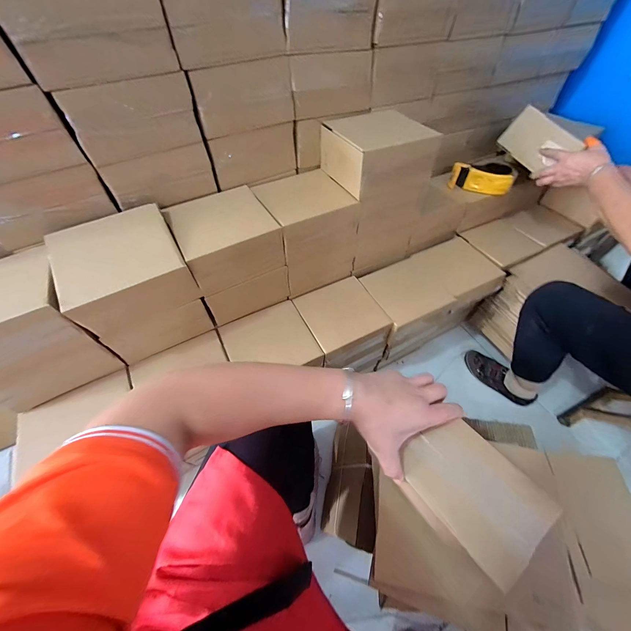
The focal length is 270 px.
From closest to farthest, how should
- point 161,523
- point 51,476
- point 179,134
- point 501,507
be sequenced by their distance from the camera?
point 51,476 < point 161,523 < point 501,507 < point 179,134

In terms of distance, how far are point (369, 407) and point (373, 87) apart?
71.6 centimetres

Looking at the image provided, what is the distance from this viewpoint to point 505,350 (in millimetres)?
933

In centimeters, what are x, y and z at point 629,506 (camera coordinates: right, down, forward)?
(73.3, 44.7, 63.3)

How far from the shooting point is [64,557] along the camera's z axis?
0.437 ft

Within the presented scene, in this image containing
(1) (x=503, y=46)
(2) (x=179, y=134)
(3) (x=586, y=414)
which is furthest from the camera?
(3) (x=586, y=414)

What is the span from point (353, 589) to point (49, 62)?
3.684 ft

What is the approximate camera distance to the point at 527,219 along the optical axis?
37.99 inches

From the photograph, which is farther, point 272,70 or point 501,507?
point 272,70

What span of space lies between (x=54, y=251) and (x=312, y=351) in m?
0.525

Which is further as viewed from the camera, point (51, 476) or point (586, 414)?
point (586, 414)

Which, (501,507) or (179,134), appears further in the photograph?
(179,134)

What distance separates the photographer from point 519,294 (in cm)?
81.5

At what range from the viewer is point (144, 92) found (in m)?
0.454

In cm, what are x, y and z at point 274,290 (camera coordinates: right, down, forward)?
(-10.7, -6.5, 70.0)

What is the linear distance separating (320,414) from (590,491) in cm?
78.2

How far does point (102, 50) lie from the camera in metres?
0.402

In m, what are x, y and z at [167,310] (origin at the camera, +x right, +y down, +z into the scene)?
(-0.297, -0.009, 0.543)

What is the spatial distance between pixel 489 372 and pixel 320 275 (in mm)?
667

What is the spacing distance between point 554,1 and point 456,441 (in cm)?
107.6

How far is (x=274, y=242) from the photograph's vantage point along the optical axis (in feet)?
1.875

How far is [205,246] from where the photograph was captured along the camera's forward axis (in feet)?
1.703

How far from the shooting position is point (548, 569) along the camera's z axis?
16.44 inches
